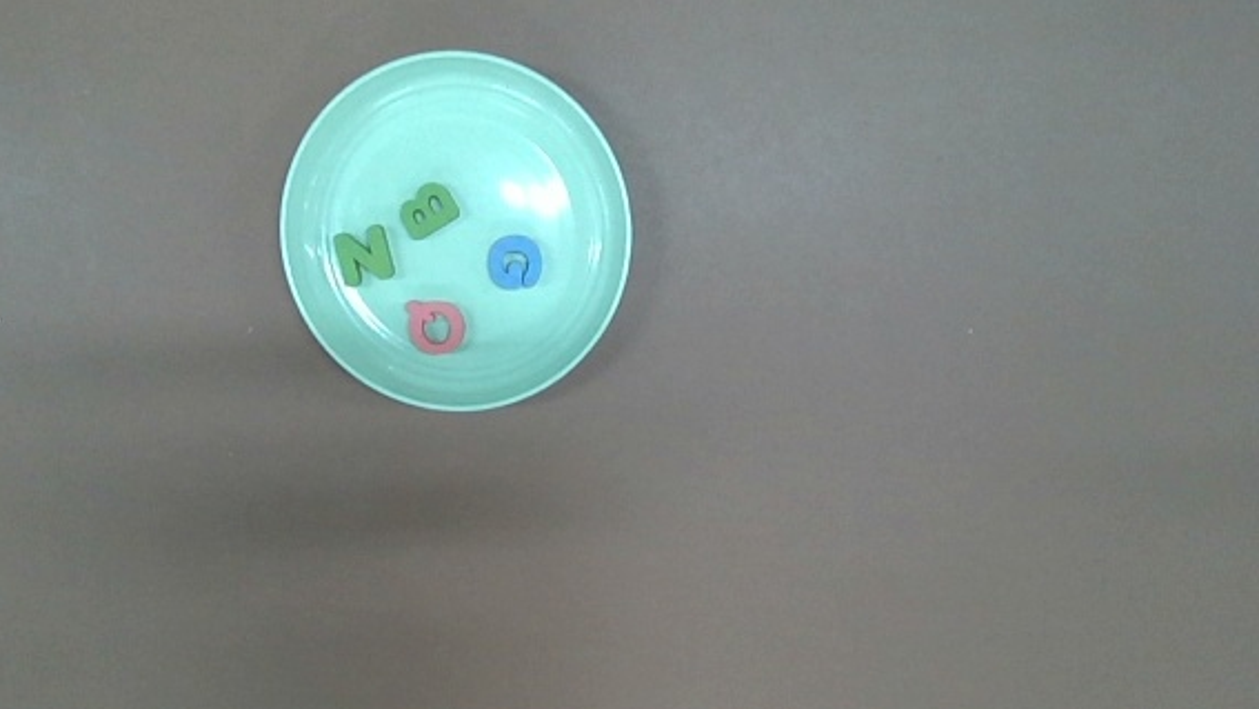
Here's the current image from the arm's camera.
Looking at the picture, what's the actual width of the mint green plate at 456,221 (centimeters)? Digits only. 19.6
